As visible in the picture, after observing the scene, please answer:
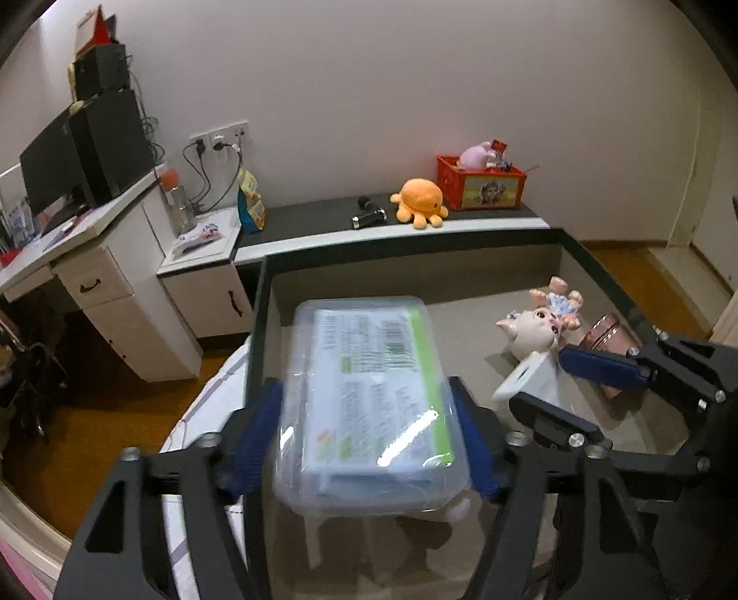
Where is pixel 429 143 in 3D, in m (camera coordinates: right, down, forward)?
(0.249, -0.637, 1.039)

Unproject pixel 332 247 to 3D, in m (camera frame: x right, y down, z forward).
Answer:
(-0.028, -0.040, 0.215)

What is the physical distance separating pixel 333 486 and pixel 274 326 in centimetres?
14.9

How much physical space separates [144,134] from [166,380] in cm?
99.0

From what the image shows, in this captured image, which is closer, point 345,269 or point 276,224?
point 345,269

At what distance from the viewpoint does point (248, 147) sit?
0.924m

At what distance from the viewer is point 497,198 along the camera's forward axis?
39.85 inches

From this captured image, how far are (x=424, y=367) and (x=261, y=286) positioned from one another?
0.132m

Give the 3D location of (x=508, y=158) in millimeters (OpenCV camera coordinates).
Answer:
(650, -656, 1118)

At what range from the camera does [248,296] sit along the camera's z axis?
0.945 metres

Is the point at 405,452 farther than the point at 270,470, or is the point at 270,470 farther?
the point at 270,470

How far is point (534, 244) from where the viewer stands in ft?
0.781

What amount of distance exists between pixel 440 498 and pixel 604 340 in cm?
17.5

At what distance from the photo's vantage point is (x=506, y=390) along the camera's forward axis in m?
0.145

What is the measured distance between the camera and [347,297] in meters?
0.232

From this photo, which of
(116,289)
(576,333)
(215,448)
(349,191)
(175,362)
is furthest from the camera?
(349,191)

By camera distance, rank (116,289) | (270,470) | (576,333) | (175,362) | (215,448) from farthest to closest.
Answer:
1. (175,362)
2. (116,289)
3. (576,333)
4. (270,470)
5. (215,448)

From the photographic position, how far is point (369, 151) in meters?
1.031

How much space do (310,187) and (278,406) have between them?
1.129 metres

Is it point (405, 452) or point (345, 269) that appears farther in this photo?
point (345, 269)

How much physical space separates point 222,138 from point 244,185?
25.1 centimetres

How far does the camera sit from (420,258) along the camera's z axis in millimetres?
230

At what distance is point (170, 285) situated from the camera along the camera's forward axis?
0.827 m
